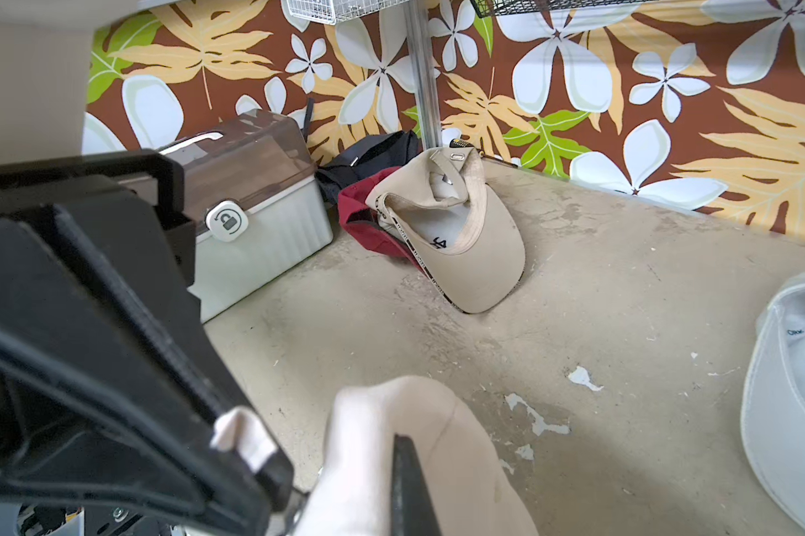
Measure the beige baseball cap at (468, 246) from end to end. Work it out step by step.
True span ≈ 22.0 cm
Edges: (410, 161), (503, 297)
Apparent span = √((503 − 410)² + (297 − 161)²) = 165 px
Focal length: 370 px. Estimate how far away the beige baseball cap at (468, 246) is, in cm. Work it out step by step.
Depth = focal length × true span ÷ apparent span = 370 × 22.0 ÷ 165 = 49.3 cm
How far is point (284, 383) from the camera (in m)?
0.460
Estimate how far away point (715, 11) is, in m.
0.448
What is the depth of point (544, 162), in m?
0.739
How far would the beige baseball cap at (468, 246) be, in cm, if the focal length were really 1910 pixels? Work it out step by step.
Depth = focal length × true span ÷ apparent span = 1910 × 22.0 ÷ 165 = 254.7 cm
